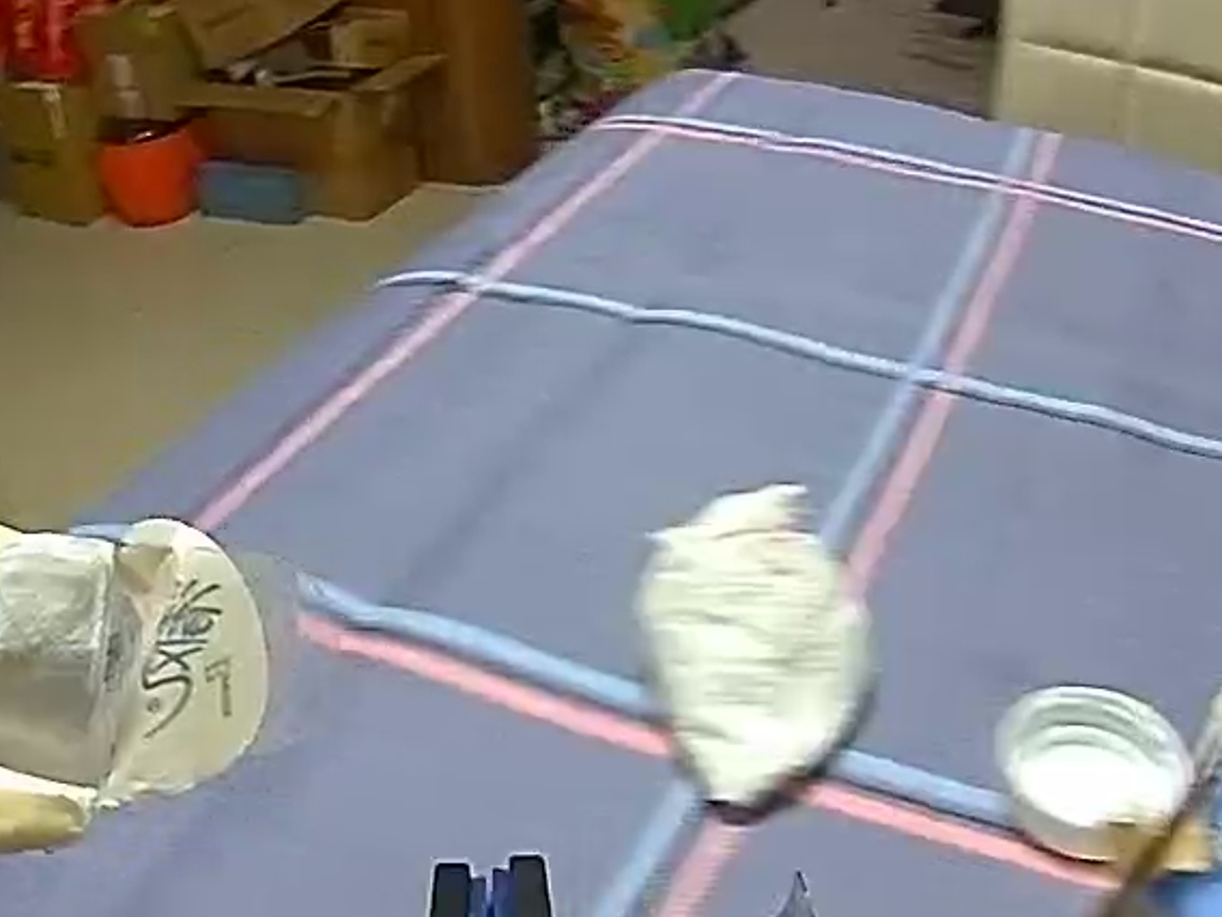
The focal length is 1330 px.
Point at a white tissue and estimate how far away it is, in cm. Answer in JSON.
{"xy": [751, 621], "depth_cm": 26.9}
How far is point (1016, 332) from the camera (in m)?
0.400
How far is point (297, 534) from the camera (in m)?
0.342
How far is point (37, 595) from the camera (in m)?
0.171
